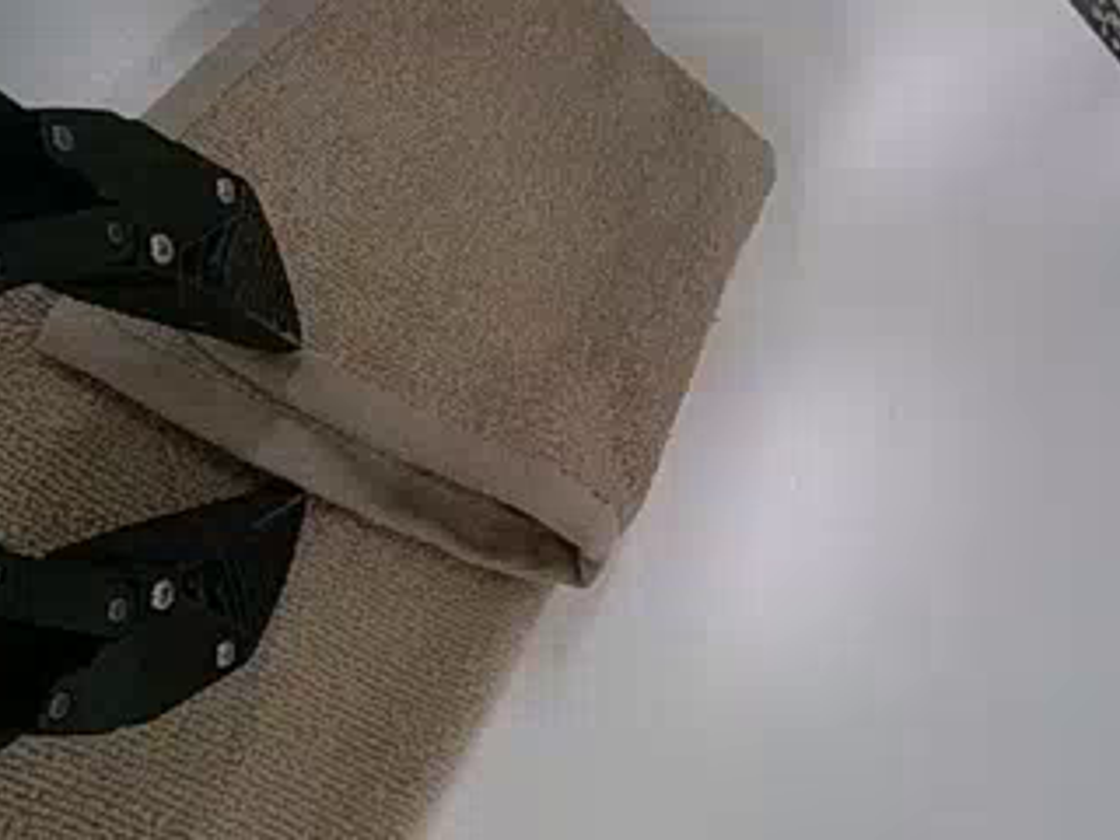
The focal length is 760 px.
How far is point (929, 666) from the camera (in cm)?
30.0
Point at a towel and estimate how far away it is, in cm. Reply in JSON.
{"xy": [509, 180], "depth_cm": 25.2}
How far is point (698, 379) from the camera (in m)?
0.278
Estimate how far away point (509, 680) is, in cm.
21.6
